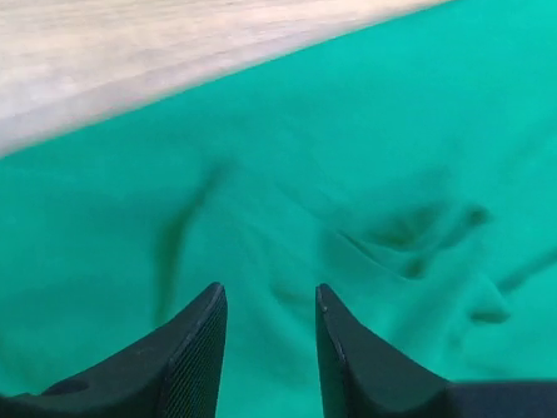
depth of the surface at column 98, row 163 Estimated at 0.200 metres.
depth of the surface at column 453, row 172 Estimated at 0.263 metres.
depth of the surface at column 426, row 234 Estimated at 0.256 metres.
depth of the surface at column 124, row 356 Estimated at 0.090 metres.
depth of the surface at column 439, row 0 Estimated at 0.265 metres.
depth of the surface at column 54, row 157 Estimated at 0.198 metres.
